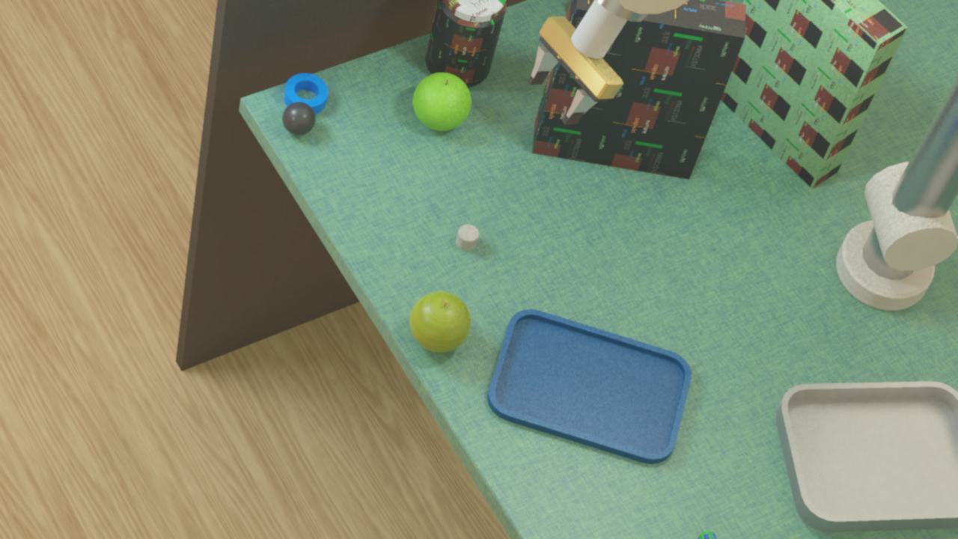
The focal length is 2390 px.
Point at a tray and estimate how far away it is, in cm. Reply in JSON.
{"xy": [590, 386], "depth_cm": 290.2}
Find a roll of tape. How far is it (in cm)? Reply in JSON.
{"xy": [308, 84], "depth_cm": 308.8}
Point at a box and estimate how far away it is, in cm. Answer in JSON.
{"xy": [811, 76], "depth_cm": 303.2}
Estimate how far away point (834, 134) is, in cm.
305.2
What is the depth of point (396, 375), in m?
3.730
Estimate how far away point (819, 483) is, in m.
2.878
